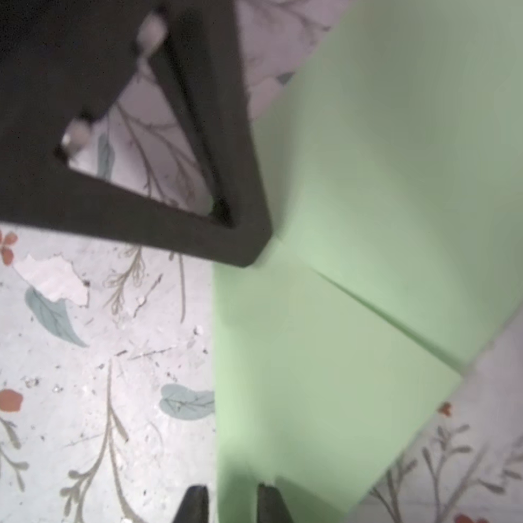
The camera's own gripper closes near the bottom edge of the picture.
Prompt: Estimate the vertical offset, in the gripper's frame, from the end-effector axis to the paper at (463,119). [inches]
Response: 3.3 in up

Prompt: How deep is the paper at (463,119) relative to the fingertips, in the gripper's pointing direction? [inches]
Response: 2.5 in

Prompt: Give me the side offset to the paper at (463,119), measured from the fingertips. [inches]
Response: 2.9 in right

